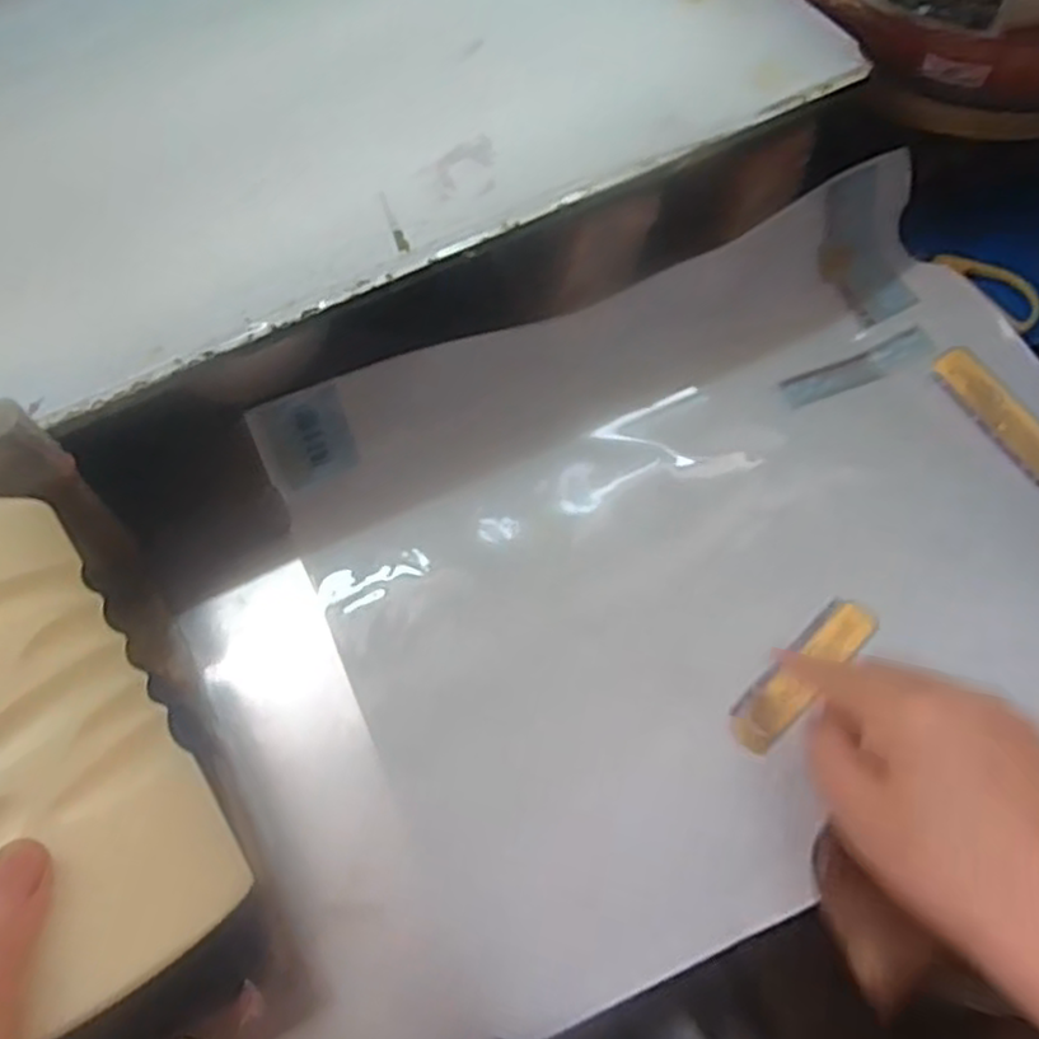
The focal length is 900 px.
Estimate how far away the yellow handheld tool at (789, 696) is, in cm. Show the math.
Edge pixels: (866, 608), (737, 743)
Real size parallel to the image plane ≈ 8.8 cm
Size in pixels = √((866 − 737)² + (743 − 608)²) = 187 px
Distance = focal length × real size ÷ size in pixels = 900 × 8.8 ÷ 187 = 42.4 cm
